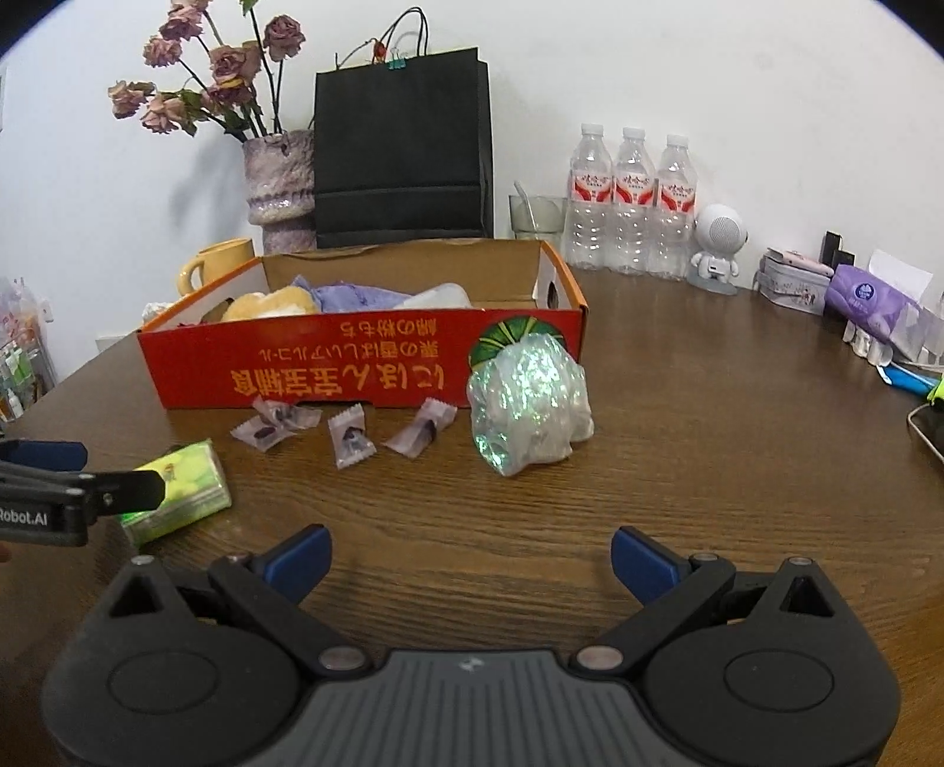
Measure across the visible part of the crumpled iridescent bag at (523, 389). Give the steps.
Real size ≈ 6.3 cm
Edge pixels: (510, 345), (546, 462)
Apparent size = √((546 - 510)² + (462 - 345)²) = 122 px
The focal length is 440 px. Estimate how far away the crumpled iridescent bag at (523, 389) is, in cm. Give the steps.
Depth = focal length × real size / apparent size = 440 × 6.3 / 122 = 22.7 cm
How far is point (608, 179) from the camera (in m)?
0.534
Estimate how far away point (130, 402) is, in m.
0.317
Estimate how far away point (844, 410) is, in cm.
29.0
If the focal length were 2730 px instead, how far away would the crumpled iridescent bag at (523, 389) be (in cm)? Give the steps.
Depth = focal length × real size / apparent size = 2730 × 6.3 / 122 = 141.0 cm
